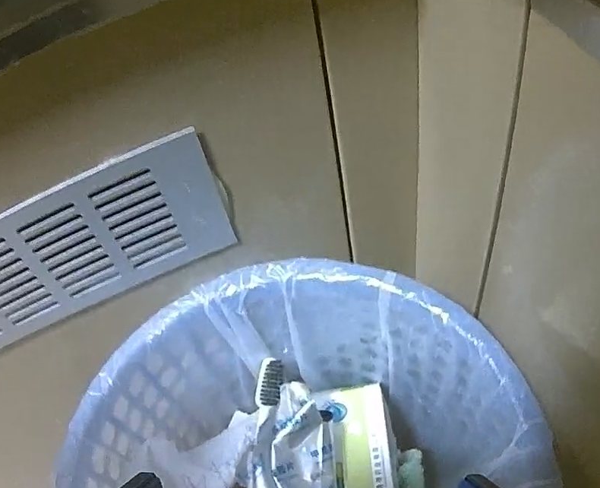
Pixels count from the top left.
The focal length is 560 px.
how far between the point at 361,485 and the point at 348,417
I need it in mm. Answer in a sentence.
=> The vector from the point at 361,485 to the point at 348,417 has a length of 42 millimetres.
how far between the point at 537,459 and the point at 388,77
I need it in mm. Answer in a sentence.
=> The vector from the point at 537,459 to the point at 388,77 has a length of 181 millimetres.
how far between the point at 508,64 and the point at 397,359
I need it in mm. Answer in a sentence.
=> The vector from the point at 508,64 to the point at 397,359 has a length of 184 millimetres.
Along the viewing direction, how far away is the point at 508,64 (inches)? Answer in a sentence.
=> Relative to the camera, the point at 508,64 sits at a depth of 7.0 inches.
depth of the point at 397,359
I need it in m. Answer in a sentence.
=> Relative to the camera, the point at 397,359 sits at a depth of 0.312 metres.
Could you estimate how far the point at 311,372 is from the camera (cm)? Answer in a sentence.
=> The range from the camera to the point at 311,372 is 33.9 centimetres.
